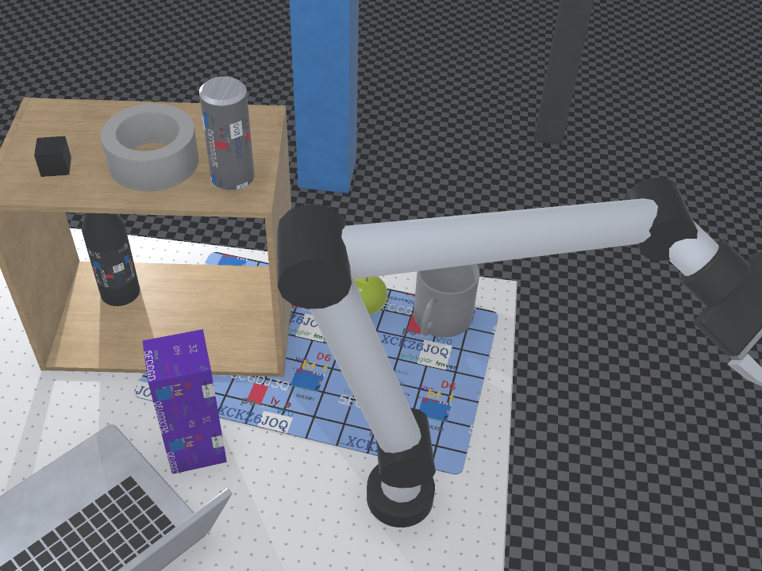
Query: How do the mug at [445, 306] and the cube at [52, 156] compare, which is closer to the camera?
Result: the cube
Query: How do the spot at pixel [202, 104] and the spot at pixel [336, 323] compare, which is closer to the camera?
Result: the spot at pixel [336, 323]
Query: How do the spot at pixel [733, 236] and the spot at pixel [61, 491] compare, which is closer to the camera?
Result: the spot at pixel [61, 491]
Query: How do the spot at pixel [429, 41] and the can at [227, 132] compare, which is closer to the camera?
Result: the can at [227, 132]
